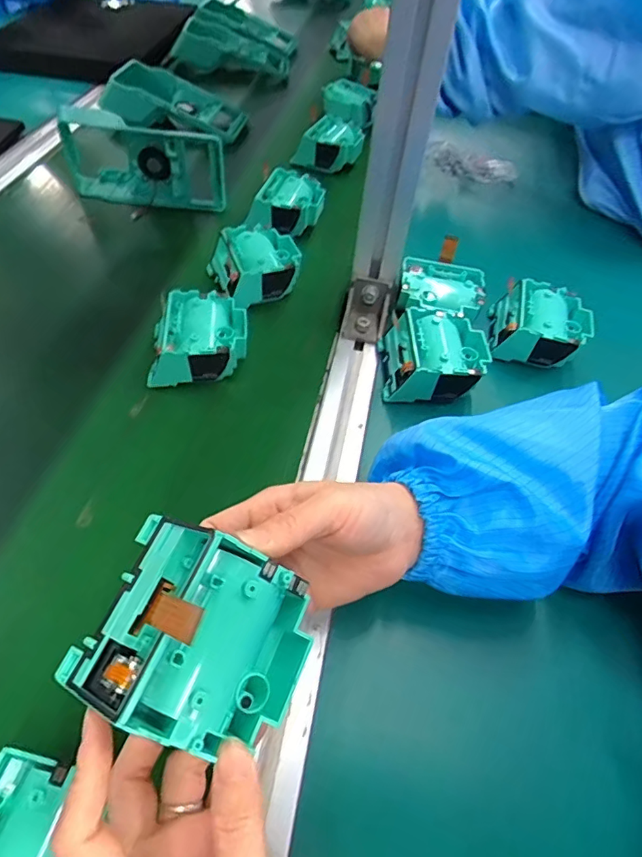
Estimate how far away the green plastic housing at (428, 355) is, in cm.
42.6
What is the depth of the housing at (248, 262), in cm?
49.0
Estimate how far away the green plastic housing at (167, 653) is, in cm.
20.0
